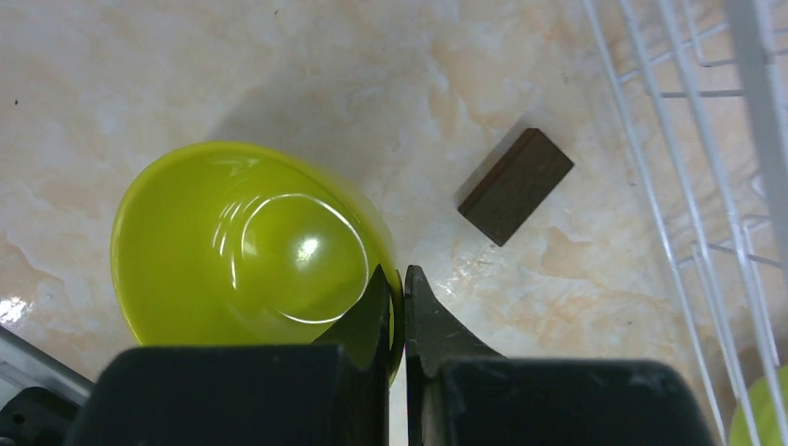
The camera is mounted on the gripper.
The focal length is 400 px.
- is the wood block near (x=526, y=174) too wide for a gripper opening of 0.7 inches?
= yep
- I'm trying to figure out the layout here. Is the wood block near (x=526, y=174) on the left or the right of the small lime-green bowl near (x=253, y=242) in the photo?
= right
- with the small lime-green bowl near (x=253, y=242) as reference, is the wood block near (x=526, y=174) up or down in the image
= up
